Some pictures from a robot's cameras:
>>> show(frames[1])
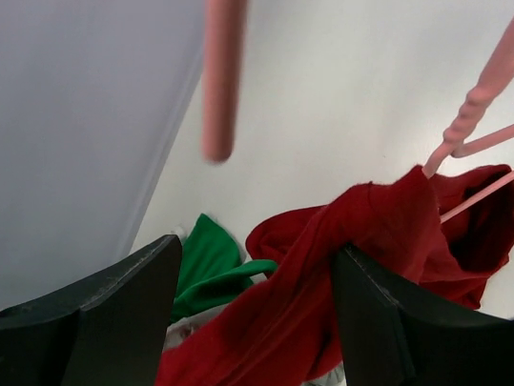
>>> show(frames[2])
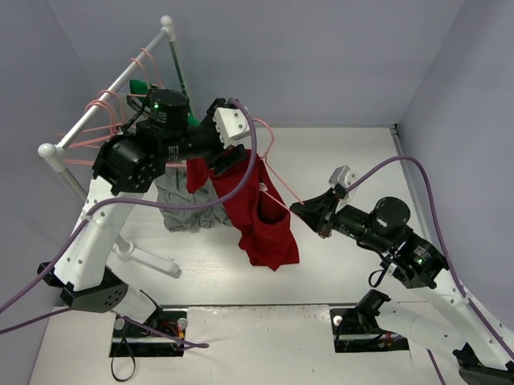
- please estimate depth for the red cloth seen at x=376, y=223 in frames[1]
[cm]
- It's 12.7 centimeters away.
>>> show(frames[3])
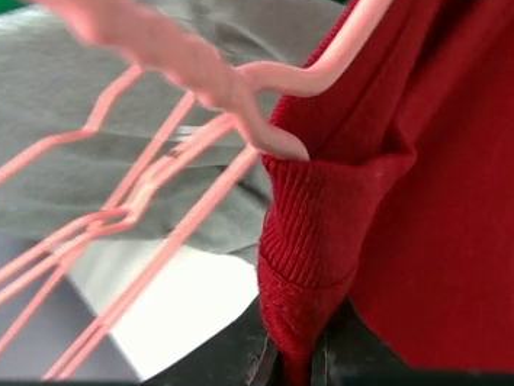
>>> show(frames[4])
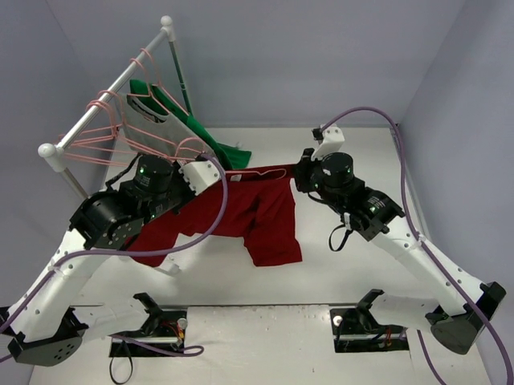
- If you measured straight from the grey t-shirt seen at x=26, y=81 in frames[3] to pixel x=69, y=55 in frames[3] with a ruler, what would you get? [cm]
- roughly 3.5 centimeters
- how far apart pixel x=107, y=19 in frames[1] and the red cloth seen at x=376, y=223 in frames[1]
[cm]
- About 63.0 centimeters.
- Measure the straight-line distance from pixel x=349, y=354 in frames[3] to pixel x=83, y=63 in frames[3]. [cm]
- About 25.7 centimeters, straight-line.
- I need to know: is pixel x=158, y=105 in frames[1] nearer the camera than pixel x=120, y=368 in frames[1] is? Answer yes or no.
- No
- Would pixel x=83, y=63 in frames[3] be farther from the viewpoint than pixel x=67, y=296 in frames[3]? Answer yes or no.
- No
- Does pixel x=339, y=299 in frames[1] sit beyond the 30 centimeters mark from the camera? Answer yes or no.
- No
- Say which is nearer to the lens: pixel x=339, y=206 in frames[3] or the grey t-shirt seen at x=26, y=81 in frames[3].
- Pixel x=339, y=206 in frames[3] sits closer.
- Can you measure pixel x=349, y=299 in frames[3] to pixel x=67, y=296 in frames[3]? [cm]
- I get 68.1 centimeters.
